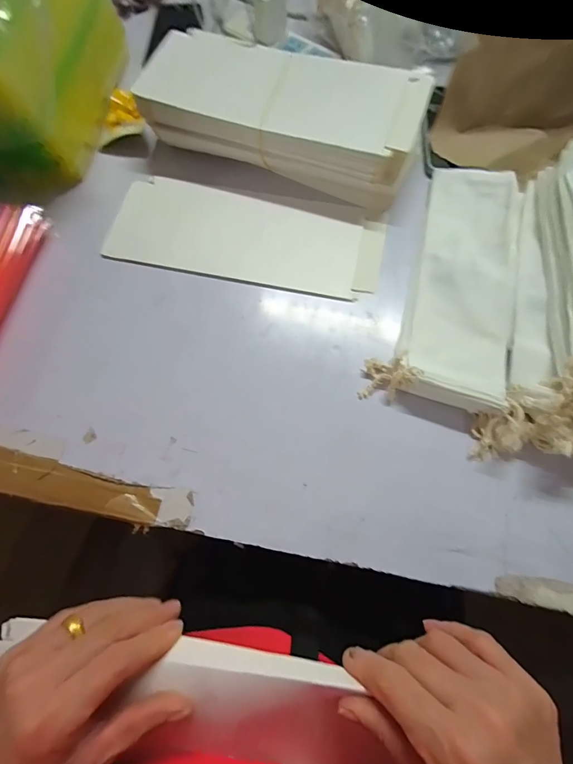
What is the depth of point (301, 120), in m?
0.441
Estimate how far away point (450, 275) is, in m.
0.397
